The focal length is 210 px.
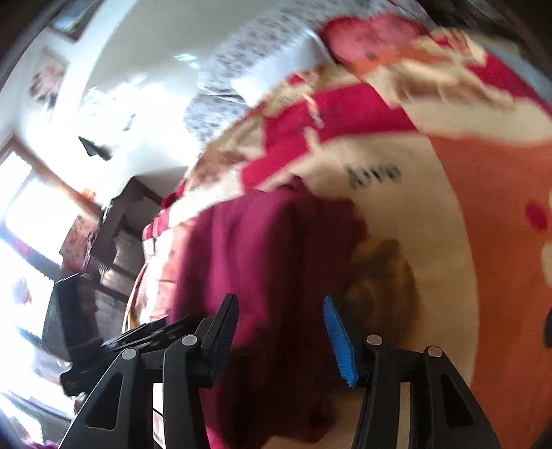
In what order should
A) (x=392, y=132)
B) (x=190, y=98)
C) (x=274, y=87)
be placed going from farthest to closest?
(x=190, y=98) → (x=274, y=87) → (x=392, y=132)

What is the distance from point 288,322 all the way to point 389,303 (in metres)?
0.078

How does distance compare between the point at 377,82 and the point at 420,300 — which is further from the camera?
the point at 377,82

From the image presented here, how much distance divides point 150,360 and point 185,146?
1.630 meters

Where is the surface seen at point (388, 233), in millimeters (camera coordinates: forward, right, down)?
(163, 94, -10)

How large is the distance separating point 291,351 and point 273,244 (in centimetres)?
7.3

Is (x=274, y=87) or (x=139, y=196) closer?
(x=274, y=87)

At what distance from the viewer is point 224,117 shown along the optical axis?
2.734ft

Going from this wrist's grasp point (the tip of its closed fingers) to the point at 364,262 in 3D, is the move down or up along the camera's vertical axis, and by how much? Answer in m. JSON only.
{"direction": "up", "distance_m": 0.023}

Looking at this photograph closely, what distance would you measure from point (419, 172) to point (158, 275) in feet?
1.677

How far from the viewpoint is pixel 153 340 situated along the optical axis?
14.9cm

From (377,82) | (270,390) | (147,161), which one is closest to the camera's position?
(270,390)

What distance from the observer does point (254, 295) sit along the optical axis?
14.0cm

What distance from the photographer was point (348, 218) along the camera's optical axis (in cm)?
17.3

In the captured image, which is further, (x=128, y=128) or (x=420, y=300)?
(x=128, y=128)

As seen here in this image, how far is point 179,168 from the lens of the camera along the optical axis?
152.0cm

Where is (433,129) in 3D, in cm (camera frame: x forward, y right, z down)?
(16.3, 17.3, -12.9)

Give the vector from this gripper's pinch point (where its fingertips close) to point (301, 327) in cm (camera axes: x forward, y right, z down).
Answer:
(0.2, 1.4, 1.7)

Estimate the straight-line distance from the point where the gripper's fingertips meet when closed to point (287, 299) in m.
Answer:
0.009

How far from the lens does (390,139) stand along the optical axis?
0.613 feet

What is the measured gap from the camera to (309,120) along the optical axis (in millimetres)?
369

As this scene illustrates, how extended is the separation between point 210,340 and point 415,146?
0.242 meters

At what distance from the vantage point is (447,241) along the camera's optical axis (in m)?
0.133

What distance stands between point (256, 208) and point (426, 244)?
0.486 ft

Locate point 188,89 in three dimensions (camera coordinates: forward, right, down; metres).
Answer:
(0.987, -0.554, -0.978)

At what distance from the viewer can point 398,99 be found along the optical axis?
0.238 metres

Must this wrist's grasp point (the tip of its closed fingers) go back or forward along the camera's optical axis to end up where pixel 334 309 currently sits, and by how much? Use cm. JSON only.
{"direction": "back", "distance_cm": 3.1}
